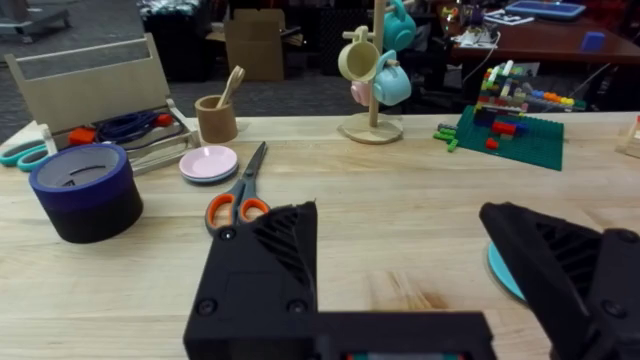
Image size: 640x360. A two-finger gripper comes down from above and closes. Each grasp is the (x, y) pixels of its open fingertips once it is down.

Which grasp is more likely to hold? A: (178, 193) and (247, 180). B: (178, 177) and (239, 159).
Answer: B

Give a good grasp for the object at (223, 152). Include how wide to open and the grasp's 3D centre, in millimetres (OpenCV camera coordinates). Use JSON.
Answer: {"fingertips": [[177, 175], [241, 163]], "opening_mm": 90, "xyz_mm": [-153, -21, 520]}

